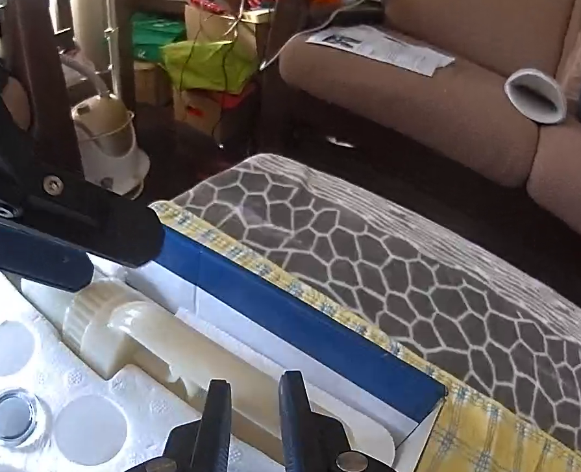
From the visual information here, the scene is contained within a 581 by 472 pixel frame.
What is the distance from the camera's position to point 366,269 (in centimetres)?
32.5

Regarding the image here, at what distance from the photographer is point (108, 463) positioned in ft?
0.369

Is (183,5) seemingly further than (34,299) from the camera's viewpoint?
Yes

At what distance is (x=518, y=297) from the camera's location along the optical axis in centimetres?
32.9

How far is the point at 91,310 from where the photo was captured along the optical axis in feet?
0.493

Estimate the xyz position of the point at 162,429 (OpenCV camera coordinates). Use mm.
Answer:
(-46, 69, 127)

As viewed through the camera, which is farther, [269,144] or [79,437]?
[269,144]

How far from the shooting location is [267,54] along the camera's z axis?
959mm

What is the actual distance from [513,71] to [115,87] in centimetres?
119.6

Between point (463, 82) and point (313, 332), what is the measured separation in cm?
86.1

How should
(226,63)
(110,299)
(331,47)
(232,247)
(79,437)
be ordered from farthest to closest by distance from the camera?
1. (226,63)
2. (331,47)
3. (232,247)
4. (110,299)
5. (79,437)

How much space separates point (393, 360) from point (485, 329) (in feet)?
0.669

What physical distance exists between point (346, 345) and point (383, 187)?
0.877 metres

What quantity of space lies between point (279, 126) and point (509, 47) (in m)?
0.788

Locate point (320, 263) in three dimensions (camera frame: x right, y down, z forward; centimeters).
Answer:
(2.4, 2.2, 32.2)

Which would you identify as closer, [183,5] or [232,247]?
[232,247]

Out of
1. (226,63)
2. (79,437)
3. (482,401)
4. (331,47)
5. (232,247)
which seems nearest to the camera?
(79,437)

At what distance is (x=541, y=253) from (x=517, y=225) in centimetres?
8.1

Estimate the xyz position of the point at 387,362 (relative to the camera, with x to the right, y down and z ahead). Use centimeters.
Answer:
(3.6, 4.5, 13.7)

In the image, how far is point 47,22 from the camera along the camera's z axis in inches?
21.45

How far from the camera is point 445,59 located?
2.997ft

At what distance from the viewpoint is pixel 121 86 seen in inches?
40.82

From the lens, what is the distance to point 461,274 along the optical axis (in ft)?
1.110
